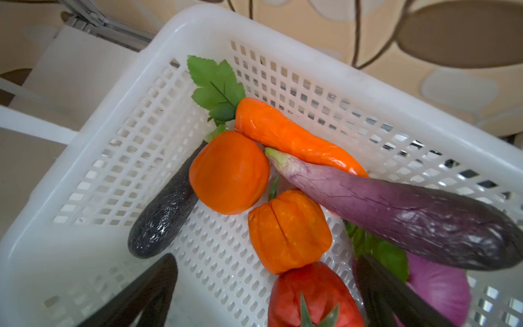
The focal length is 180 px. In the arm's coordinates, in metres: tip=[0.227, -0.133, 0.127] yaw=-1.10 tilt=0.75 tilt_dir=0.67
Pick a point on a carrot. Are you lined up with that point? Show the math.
Carrot: pixel (262, 123)
Going straight down, the gripper lands at: (276, 247)
Offset right in the image ≈ -0.012 m
Offset up in the image ≈ 0.097 m
Image right, in the arm's axes = (cos(yaw), sin(yaw)) = (cos(-1.10), sin(-1.10)) = (0.454, -0.891)
Image up, in the arm's axes = (-sin(yaw), cos(yaw)) = (0.891, 0.454)
Move = offset right × image right + offset up × image up = -0.012 × (0.454, -0.891) + 0.097 × (0.891, 0.454) = (0.081, 0.055) m
New position = tip + move = (0.227, -0.133) + (0.081, 0.055) = (0.308, -0.078) m
Distance to move = √(0.081² + 0.055²) = 0.098 m
Lined up (within 0.02 m)? 0.098 ≥ 0.02, so no
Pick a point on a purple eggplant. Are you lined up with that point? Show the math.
Purple eggplant: pixel (453, 229)
Going straight down, the gripper lands at: (276, 247)
Offset right in the image ≈ 0.101 m
Offset up in the image ≈ 0.015 m
Image right, in the arm's axes = (cos(yaw), sin(yaw)) = (cos(-1.10), sin(-1.10)) = (0.454, -0.891)
Image up, in the arm's axes = (-sin(yaw), cos(yaw)) = (0.891, 0.454)
Move = offset right × image right + offset up × image up = 0.101 × (0.454, -0.891) + 0.015 × (0.891, 0.454) = (0.059, -0.083) m
New position = tip + move = (0.227, -0.133) + (0.059, -0.083) = (0.286, -0.216) m
Distance to move = √(0.059² + (-0.083)²) = 0.102 m
Lined up (within 0.02 m)? 0.102 ≥ 0.02, so no
